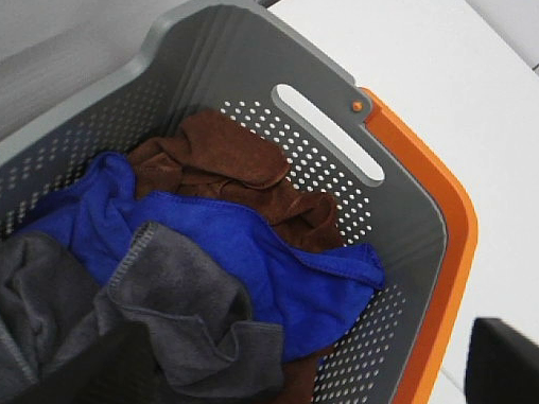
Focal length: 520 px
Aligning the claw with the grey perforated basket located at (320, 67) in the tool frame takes 13 millimetres to the right and 40 millimetres up.
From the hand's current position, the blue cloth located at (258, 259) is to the left.
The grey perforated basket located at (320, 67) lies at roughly 386 millimetres from the camera.
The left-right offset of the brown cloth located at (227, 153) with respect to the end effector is 63 millimetres to the left.
